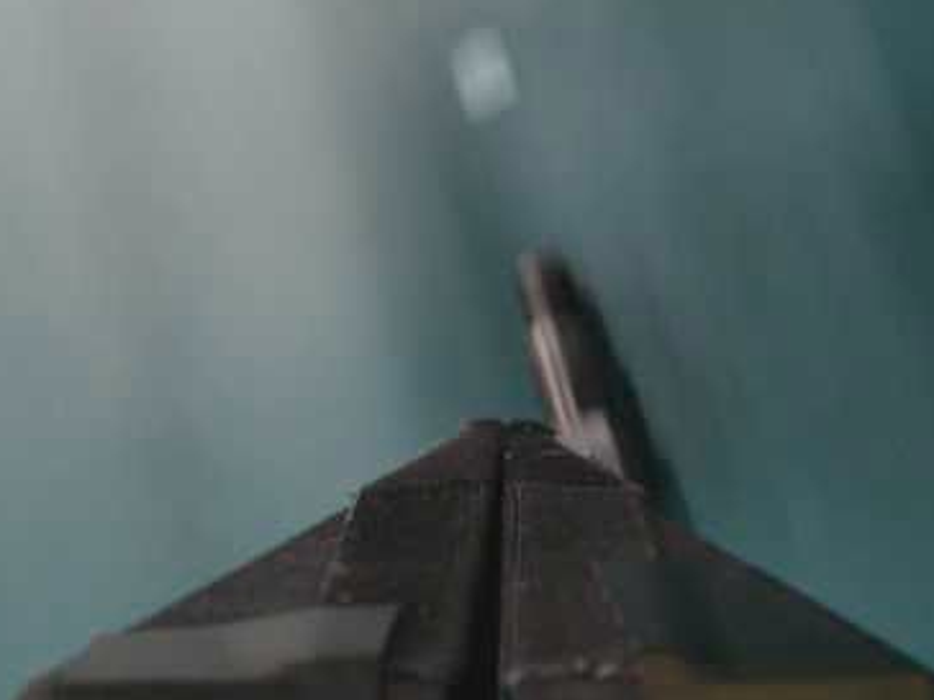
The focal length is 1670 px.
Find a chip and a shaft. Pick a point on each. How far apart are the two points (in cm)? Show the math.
Chip: at (483, 70), depth ≈ 35.4 cm
Shaft: at (568, 355), depth ≈ 32.5 cm
Gap in the image plane ≈ 6.4 cm
Depth gap = 35.4 − 32.5 = 2.9 cm
Straight-line distance = √(gap in the image plane² + depth gap²) = √(6.4² + 2.9²) = 7.0 cm
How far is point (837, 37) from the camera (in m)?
0.338
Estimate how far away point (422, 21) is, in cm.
36.1
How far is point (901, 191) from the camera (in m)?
0.324
